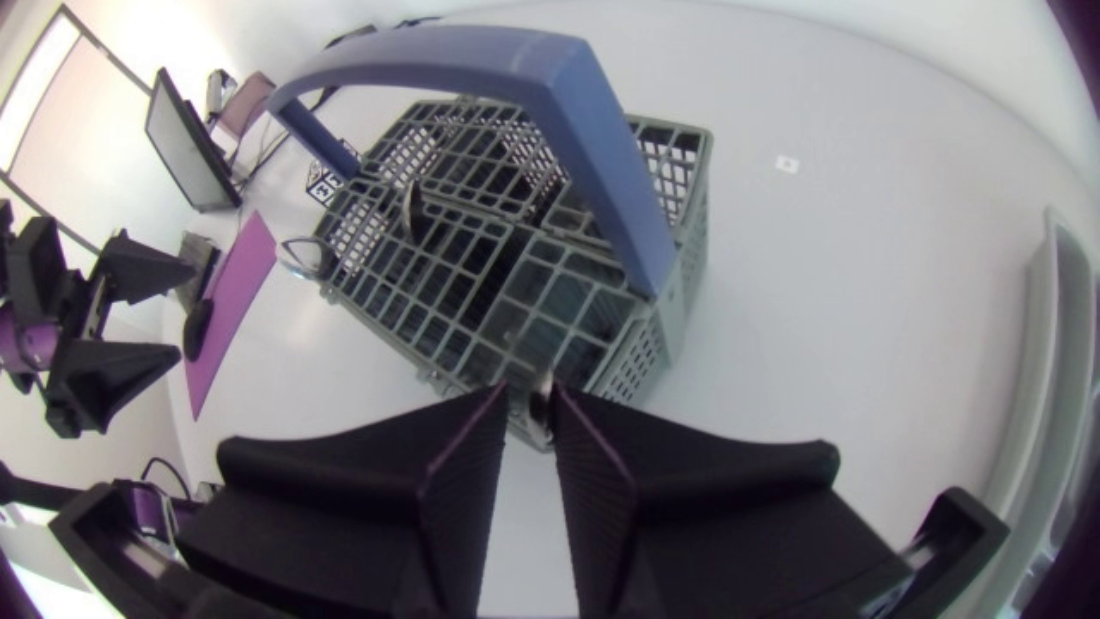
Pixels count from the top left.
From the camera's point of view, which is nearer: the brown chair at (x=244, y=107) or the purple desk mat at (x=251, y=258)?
The purple desk mat
